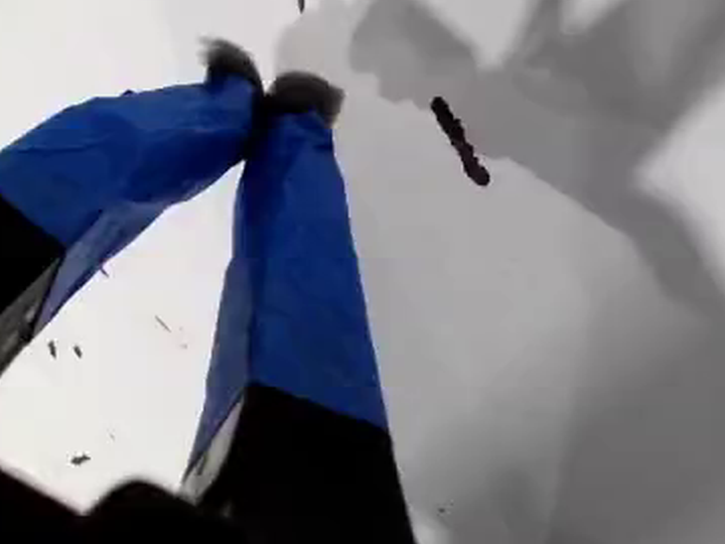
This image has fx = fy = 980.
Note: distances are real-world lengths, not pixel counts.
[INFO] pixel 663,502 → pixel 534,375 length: 2.6 cm.
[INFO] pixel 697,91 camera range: 14.0 cm.
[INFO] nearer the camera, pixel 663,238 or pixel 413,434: Pixel 663,238.
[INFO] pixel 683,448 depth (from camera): 15.6 cm.
